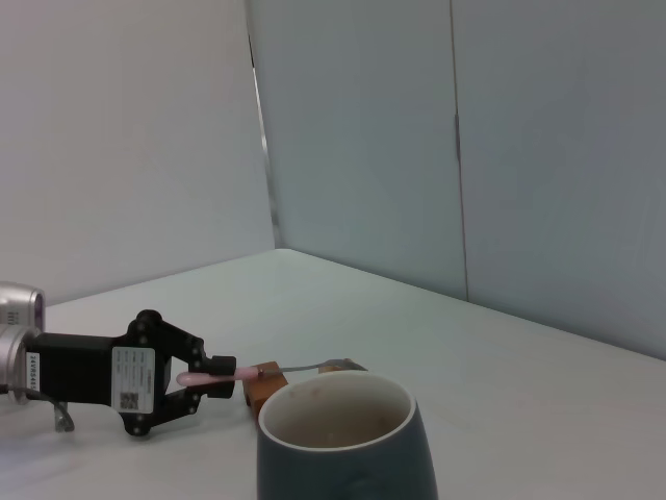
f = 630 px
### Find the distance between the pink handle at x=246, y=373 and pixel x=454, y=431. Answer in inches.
Estimated: 6.4 inches.

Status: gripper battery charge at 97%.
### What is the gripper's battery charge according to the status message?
97%

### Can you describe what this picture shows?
A robot arm with a black gripper is at a thin tool with a pink handle, near brown blocks and a dark blue-grey cup with a pale interior, on a white table in front of pale panels.

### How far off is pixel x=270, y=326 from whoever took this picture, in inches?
Around 27.0 inches.

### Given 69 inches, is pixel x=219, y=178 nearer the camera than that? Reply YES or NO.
YES

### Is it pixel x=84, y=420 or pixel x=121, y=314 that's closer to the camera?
The closer one is pixel x=84, y=420.

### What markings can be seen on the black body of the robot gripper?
It has a pale label with small print and a square QR-style code.

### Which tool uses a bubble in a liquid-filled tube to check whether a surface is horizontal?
A spirit level

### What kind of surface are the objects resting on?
A plain white tabletop

